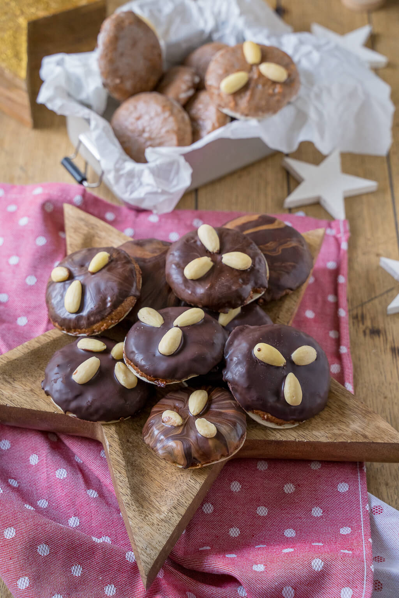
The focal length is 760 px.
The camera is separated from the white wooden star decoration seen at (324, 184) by sixty-four centimetres.
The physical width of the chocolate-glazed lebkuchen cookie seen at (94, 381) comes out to six centimetres.
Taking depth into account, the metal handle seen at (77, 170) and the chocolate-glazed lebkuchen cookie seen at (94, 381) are twenty-two centimetres apart.
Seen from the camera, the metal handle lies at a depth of sixty-two centimetres.
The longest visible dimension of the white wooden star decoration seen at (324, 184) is eight centimetres.
